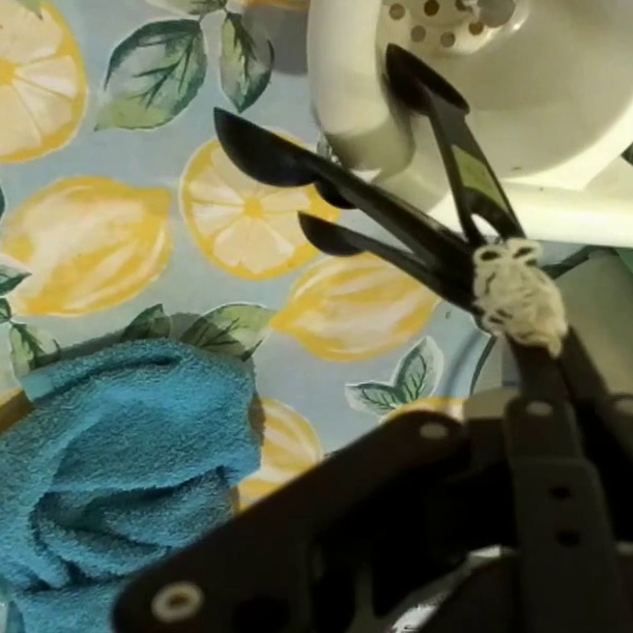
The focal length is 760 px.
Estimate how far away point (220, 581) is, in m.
0.088
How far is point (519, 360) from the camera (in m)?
0.152
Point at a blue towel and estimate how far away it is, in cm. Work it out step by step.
Pixel: (97, 484)
Edge pixels: (5, 586), (209, 352)
Span in the image = √((209 - 5)² + (586 - 352)²) = 310 px
Physical span ≈ 16.0 cm
Distance = focal length · physical span / span in the image = 760 · 16.0 / 310 = 39.2 cm
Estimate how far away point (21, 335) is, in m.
0.369
